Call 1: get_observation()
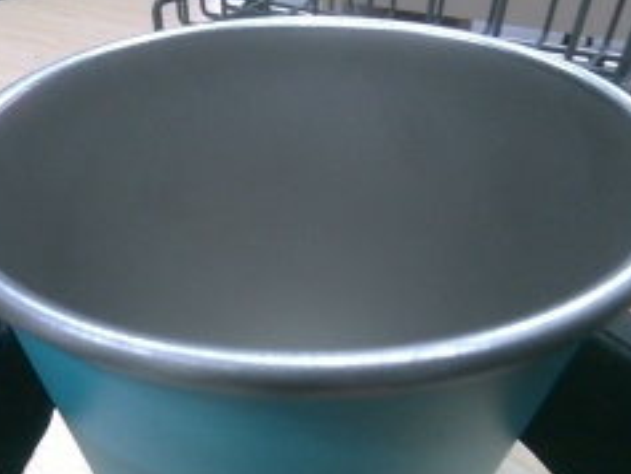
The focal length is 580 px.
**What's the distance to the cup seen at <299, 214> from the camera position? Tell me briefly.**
It's 10.3 cm away.

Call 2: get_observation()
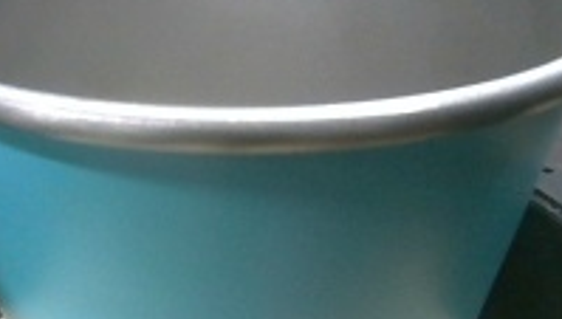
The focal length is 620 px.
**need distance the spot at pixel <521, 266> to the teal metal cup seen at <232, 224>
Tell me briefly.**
Close to 5.4 cm.

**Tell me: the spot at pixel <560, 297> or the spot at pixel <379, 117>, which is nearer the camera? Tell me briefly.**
It's the spot at pixel <379, 117>.

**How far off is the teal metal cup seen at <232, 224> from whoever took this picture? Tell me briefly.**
4.8 cm.

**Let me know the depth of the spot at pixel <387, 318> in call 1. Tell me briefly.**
That's 10.6 cm.

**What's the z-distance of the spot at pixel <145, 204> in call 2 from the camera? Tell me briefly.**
About 4.7 cm.

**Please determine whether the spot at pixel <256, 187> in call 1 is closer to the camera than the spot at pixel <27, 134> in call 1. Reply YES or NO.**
NO

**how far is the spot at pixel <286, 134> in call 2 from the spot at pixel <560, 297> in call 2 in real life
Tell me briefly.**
Roughly 5.4 cm in a straight line.

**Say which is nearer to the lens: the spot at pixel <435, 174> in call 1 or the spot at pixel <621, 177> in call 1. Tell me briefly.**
It looks like the spot at pixel <621, 177> in call 1 is nearer.

